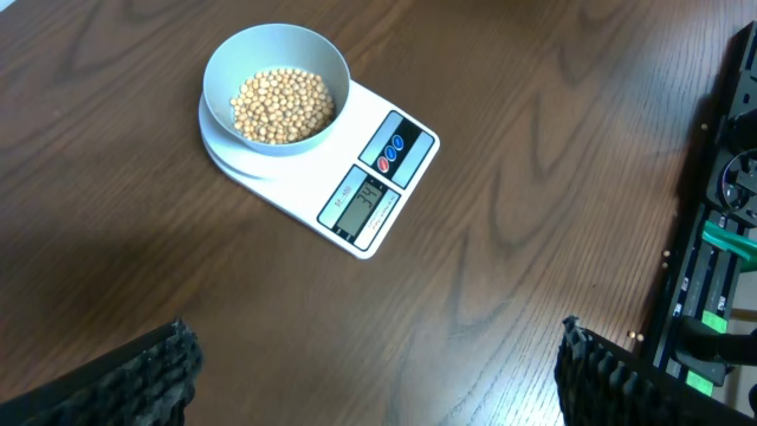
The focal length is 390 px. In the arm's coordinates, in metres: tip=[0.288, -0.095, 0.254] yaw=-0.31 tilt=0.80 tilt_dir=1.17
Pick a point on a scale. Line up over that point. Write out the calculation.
Scale: pixel (343, 185)
Where the gripper would land: (351, 349)
Gap right in the picture ≈ -0.013 m
Gap up in the picture ≈ 0.147 m
Picture right, in the arm's axes = (cos(yaw), sin(yaw)) = (cos(-0.31), sin(-0.31)) = (0.952, -0.305)
Picture up, in the arm's axes = (-sin(yaw), cos(yaw)) = (0.305, 0.952)
Move = gap right × picture right + gap up × picture up = -0.013 × (0.952, -0.305) + 0.147 × (0.305, 0.952) = (0.032, 0.144) m
New position = tip + move = (0.288, -0.095) + (0.032, 0.144) = (0.320, 0.049) m
Distance to move = √(0.032² + 0.144²) = 0.148 m
Lined up before moving (within 0.02 m)? 0.148 ≥ 0.02, so no
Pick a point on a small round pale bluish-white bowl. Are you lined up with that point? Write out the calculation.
Small round pale bluish-white bowl: pixel (272, 46)
Where the gripper would land: (351, 349)
Gap right in the picture ≈ -0.083 m
Gap up in the picture ≈ 0.259 m
Picture right, in the arm's axes = (cos(yaw), sin(yaw)) = (cos(-0.31), sin(-0.31)) = (0.952, -0.305)
Picture up, in the arm's axes = (-sin(yaw), cos(yaw)) = (0.305, 0.952)
Move = gap right × picture right + gap up × picture up = -0.083 × (0.952, -0.305) + 0.259 × (0.305, 0.952) = (0.000, 0.272) m
New position = tip + move = (0.288, -0.095) + (0.000, 0.272) = (0.288, 0.177) m
Distance to move = √(0.000² + 0.272²) = 0.272 m
Lined up (within 0.02 m)? 0.272 ≥ 0.02, so no
